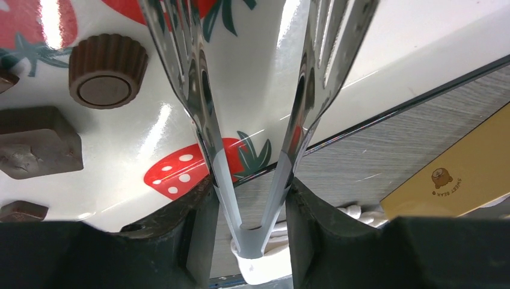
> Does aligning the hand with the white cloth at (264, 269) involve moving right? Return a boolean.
True
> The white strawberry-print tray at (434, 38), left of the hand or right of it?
Right
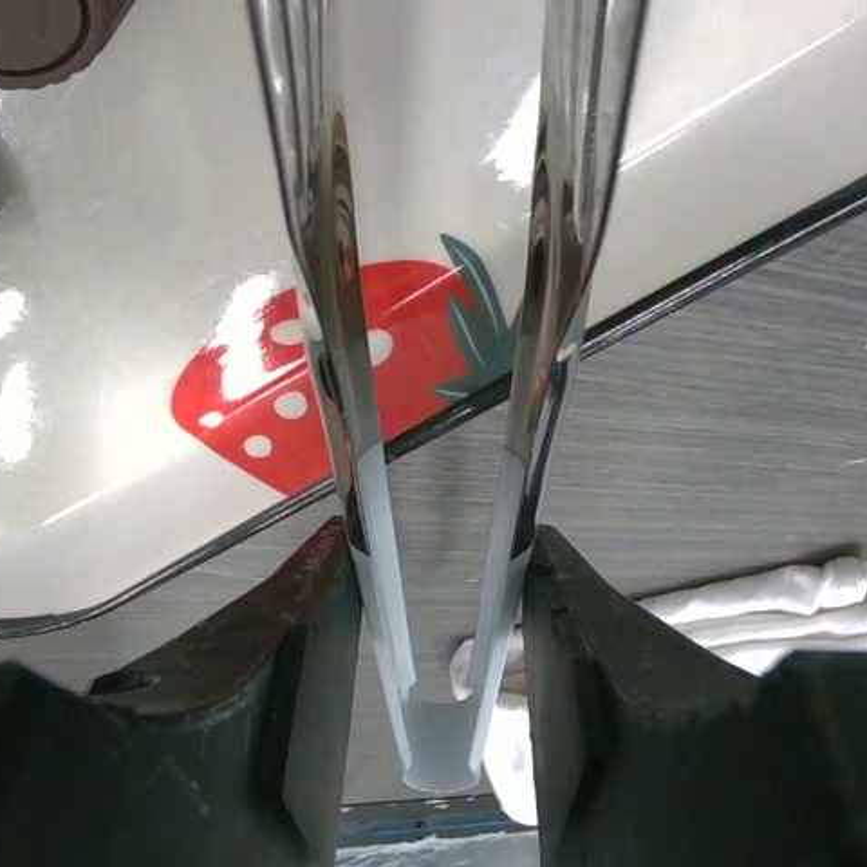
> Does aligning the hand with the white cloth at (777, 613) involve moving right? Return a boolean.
True
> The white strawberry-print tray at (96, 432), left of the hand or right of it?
Left
